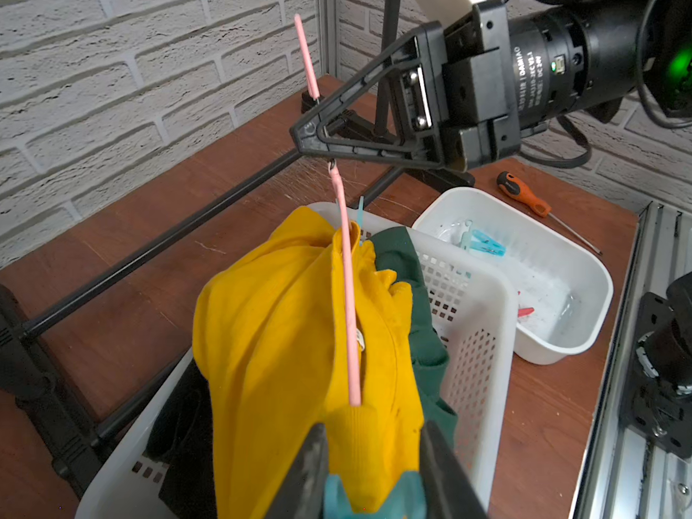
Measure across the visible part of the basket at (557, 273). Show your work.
True span ≈ 25.9 cm
Opposite edges: (459, 187), (590, 346)
Span in the image = √((590 − 459)² + (346 − 187)²) = 206 px
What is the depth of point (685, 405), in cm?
40.9
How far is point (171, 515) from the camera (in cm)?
29.0
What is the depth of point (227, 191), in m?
0.592
